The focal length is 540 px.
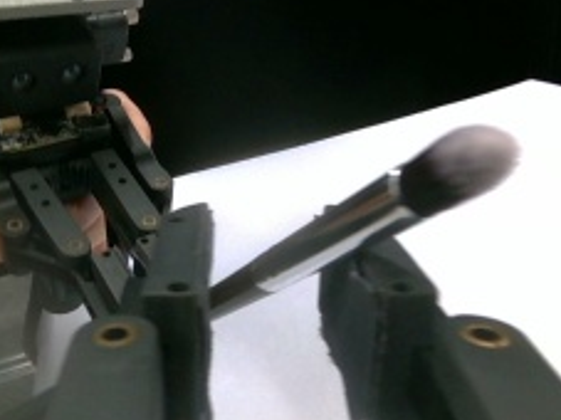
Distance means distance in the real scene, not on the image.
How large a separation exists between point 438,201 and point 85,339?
0.052 m

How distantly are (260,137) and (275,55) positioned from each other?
6.23 inches

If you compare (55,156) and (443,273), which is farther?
(443,273)

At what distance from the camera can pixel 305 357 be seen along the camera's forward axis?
0.924ft

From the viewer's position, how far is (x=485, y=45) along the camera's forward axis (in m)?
1.117

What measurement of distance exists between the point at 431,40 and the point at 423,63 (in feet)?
0.141

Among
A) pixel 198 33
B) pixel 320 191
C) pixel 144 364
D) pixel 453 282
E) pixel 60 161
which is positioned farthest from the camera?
pixel 198 33

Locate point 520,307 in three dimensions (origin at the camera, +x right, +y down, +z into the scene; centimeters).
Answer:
(12.3, 5.1, 29.4)

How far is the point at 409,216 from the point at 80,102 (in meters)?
0.175

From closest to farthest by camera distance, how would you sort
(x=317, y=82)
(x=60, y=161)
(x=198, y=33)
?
(x=60, y=161), (x=198, y=33), (x=317, y=82)

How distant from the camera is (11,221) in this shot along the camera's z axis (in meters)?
0.172

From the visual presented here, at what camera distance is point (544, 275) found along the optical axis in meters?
0.313

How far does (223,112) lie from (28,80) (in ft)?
2.800

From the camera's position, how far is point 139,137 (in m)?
0.214

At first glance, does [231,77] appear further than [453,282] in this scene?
Yes

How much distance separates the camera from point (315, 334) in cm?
29.5

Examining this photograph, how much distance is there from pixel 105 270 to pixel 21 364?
127.2cm

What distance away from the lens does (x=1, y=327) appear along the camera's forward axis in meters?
1.372

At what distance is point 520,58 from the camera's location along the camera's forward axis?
45.06 inches

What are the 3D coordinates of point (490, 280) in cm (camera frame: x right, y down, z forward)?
(11.6, 4.0, 31.5)

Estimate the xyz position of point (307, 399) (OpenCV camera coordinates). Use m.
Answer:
(0.012, 0.090, 0.257)

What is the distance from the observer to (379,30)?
3.443 feet

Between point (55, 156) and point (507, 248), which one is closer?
point (55, 156)
